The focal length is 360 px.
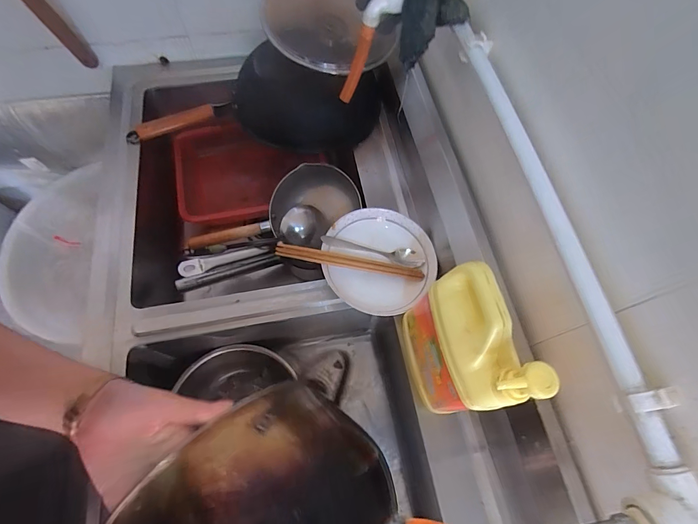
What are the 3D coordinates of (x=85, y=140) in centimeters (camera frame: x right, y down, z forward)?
(-66.4, -30.6, 89.4)

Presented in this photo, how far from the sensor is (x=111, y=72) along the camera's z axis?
0.767 metres

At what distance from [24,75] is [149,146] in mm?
248

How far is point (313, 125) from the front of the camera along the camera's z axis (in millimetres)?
687

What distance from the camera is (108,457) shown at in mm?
282

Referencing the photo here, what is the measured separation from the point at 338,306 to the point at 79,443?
357 mm

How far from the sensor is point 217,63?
0.782 metres

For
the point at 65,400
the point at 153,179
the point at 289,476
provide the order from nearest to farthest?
the point at 289,476
the point at 65,400
the point at 153,179

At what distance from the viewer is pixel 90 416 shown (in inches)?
11.43

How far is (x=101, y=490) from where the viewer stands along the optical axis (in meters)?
0.275

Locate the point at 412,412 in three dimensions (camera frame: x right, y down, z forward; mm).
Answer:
(126, 298, 705)

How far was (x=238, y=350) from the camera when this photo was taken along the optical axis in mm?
664

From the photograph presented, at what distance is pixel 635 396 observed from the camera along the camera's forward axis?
27.2cm

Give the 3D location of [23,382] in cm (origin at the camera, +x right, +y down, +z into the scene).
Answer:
(-27.1, 10.1, 29.6)

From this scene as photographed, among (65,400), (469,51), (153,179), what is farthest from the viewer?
(153,179)

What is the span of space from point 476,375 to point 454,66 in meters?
0.388

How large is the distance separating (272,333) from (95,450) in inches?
15.17

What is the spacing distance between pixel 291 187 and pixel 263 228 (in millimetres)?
98

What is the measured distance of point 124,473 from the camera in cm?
27.6

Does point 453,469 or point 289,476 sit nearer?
point 289,476

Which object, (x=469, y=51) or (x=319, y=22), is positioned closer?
(x=469, y=51)

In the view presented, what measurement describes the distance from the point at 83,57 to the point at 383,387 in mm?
902
